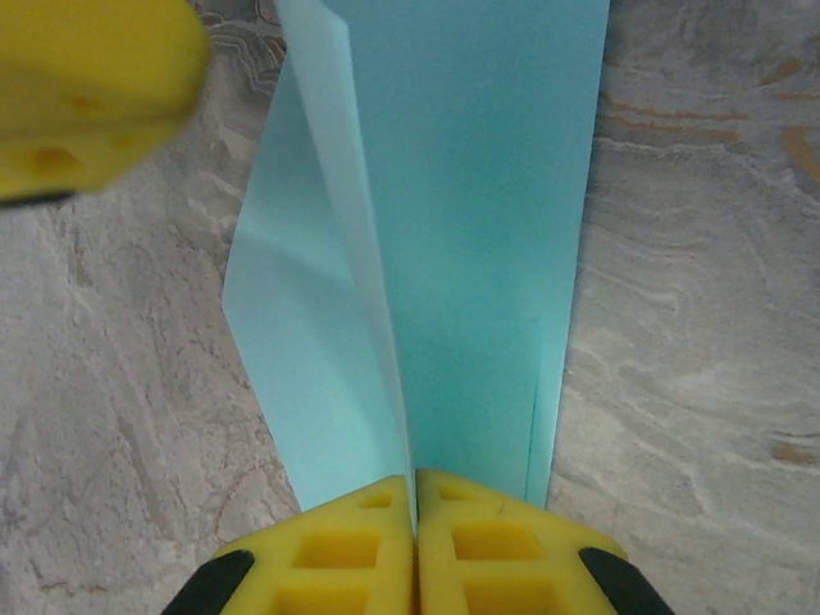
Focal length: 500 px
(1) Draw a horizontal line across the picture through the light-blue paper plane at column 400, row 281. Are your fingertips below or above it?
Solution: In the picture, the fingertips are below the light-blue paper plane at column 400, row 281.
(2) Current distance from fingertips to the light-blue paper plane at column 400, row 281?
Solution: Around 4.4 cm to the light-blue paper plane at column 400, row 281.
